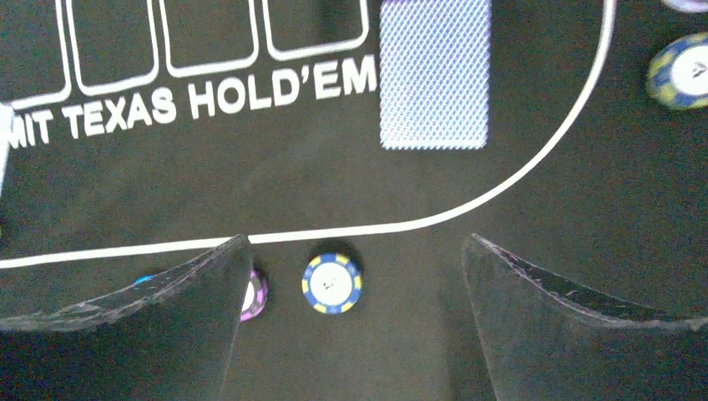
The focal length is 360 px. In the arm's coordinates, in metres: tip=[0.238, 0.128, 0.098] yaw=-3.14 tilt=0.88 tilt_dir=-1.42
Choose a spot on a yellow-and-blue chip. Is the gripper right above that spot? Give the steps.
Yellow-and-blue chip: at (332, 275)
Going straight down, the gripper lands at: (381, 224)
Error right in the image ~ -0.031 m
Error up in the image ~ -0.033 m
Image right, in the arm's axes = (cos(yaw), sin(yaw)) = (cos(-3.14), sin(-3.14)) = (-1.000, -0.002)
Image up, in the arm's axes = (-sin(yaw), cos(yaw)) = (0.002, -1.000)
Move = error right * image right + error up * image up = -0.031 * (-1.000, -0.002) + (-0.033) * (0.002, -1.000) = (0.031, 0.033) m
New position = tip + move = (0.238, 0.128) + (0.031, 0.033) = (0.269, 0.161) m
Length of the move = sqrt(0.031**2 + 0.033**2) = 0.045 m
Lined up (within 0.02 m)? 0.045 >= 0.02, so no
